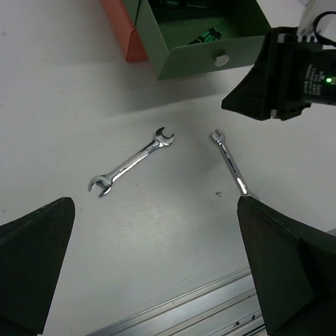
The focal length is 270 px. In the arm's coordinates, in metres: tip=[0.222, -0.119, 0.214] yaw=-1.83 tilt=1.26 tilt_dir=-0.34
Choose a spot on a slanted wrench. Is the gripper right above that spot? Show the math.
Slanted wrench: pixel (132, 160)
Where the gripper would land: (115, 245)
Error right in the image ≈ 0.016 m
Error up in the image ≈ 0.121 m
Image right, in the arm's axes = (cos(yaw), sin(yaw)) = (cos(-1.83), sin(-1.83)) = (-0.256, -0.967)
Image up, in the arm's axes = (-sin(yaw), cos(yaw)) = (0.967, -0.256)
Move = error right · image right + error up · image up = 0.016 · (-0.256, -0.967) + 0.121 · (0.967, -0.256) = (0.113, -0.046) m
Goal = tip + move = (0.222, -0.119) + (0.113, -0.046) = (0.335, -0.165) m
Length of the move = √(0.113² + (-0.046)²) = 0.122 m
Lined up (within 0.02 m)? 0.122 ≥ 0.02, so no
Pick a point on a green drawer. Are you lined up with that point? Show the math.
Green drawer: pixel (209, 43)
Where the gripper would land: (115, 245)
Error right in the image ≈ 0.088 m
Error up in the image ≈ 0.232 m
Image right, in the arm's axes = (cos(yaw), sin(yaw)) = (cos(-1.83), sin(-1.83)) = (-0.256, -0.967)
Image up, in the arm's axes = (-sin(yaw), cos(yaw)) = (0.967, -0.256)
Move = error right · image right + error up · image up = 0.088 · (-0.256, -0.967) + 0.232 · (0.967, -0.256) = (0.202, -0.144) m
Goal = tip + move = (0.222, -0.119) + (0.202, -0.144) = (0.424, -0.263) m
Length of the move = √(0.202² + (-0.144)²) = 0.248 m
Lined up (within 0.02 m)? 0.248 ≥ 0.02, so no
